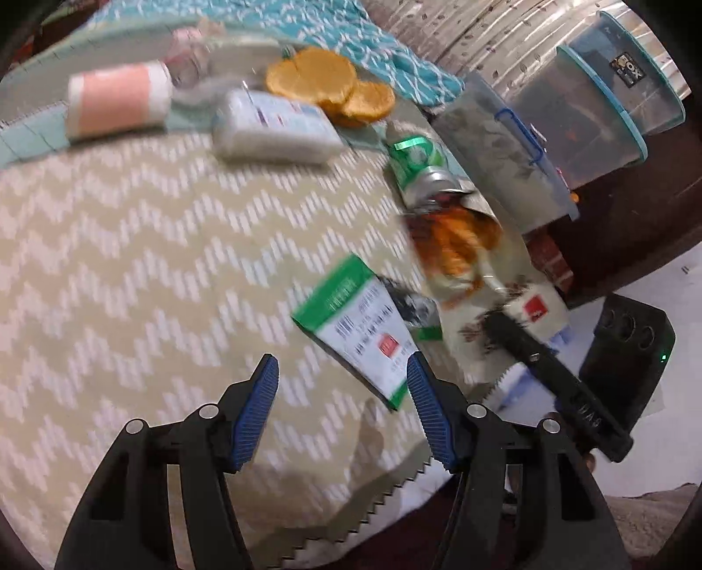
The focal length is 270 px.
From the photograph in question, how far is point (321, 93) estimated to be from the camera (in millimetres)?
213

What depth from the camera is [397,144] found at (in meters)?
0.262

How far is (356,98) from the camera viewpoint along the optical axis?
257mm

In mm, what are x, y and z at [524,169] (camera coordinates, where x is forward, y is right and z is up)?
(502, 446, 311)

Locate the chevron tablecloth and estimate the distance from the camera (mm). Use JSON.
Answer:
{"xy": [145, 245], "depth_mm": 119}

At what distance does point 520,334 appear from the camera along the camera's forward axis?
14.1cm

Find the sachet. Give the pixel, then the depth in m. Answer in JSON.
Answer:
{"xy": [360, 324], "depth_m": 0.177}

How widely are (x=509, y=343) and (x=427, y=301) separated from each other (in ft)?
0.296

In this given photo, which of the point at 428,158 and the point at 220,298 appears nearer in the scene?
the point at 220,298

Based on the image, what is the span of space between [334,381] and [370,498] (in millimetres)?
83

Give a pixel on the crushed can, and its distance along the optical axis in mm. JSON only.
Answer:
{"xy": [417, 170], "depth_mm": 240}

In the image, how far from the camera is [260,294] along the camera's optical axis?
0.150 metres

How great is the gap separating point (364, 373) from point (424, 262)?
0.126 m

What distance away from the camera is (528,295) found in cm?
14.5

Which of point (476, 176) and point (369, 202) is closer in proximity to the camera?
point (369, 202)

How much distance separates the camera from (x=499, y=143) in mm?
520

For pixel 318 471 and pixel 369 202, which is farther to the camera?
pixel 369 202

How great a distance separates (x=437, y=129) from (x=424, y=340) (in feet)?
2.287

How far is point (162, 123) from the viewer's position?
0.473 feet

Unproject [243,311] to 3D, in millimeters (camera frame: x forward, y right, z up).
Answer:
(141, -55, -9)
